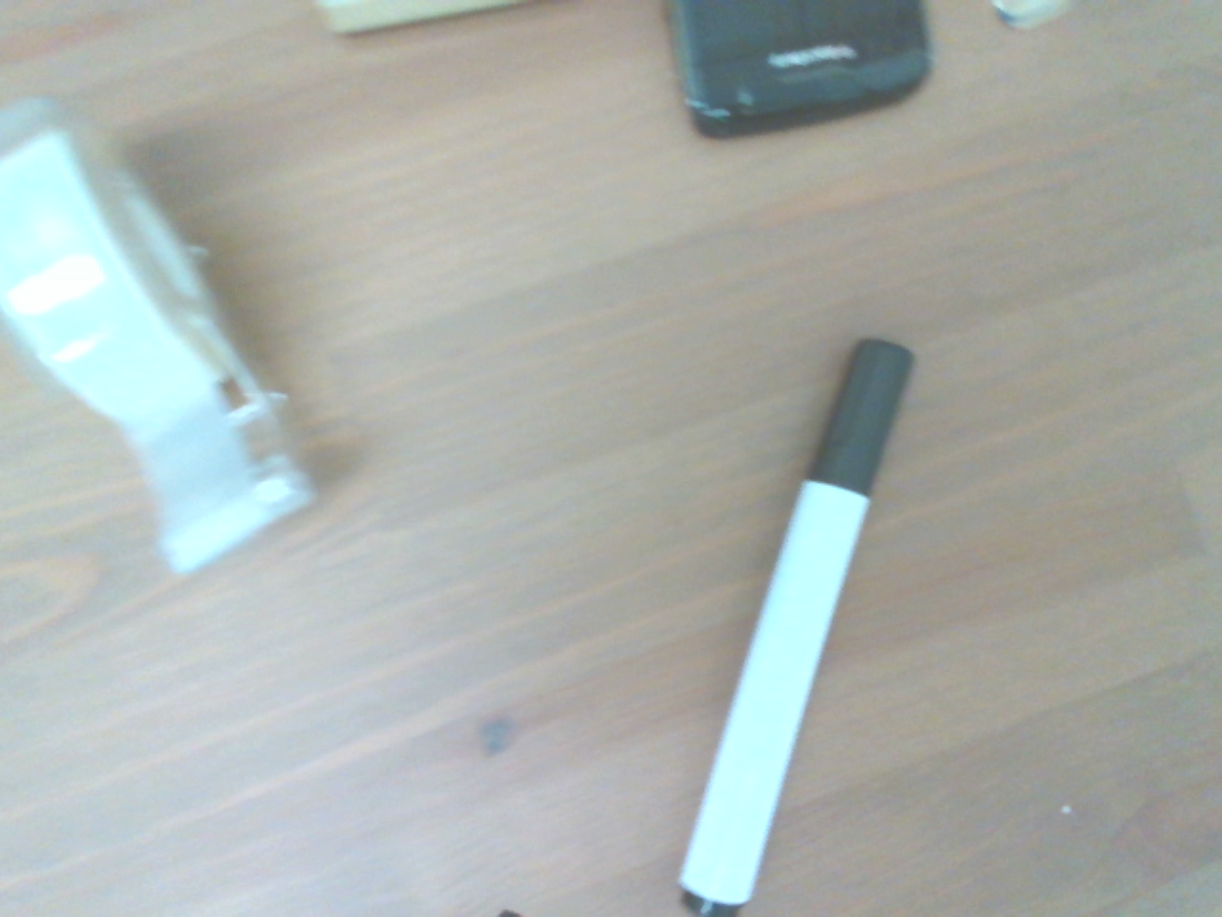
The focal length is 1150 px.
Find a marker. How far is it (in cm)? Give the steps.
Location: (833, 501)
Edge pixels: (761, 618), (825, 638)
Size in pixels = √((825 - 761)² + (638 - 618)²) = 67 px
Actual size ≈ 1.6 cm
Distance = focal length × actual size / size in pixels = 1150 × 1.6 / 67 = 27.5 cm
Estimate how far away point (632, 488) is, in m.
0.290
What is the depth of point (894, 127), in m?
0.304
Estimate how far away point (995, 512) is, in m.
0.301
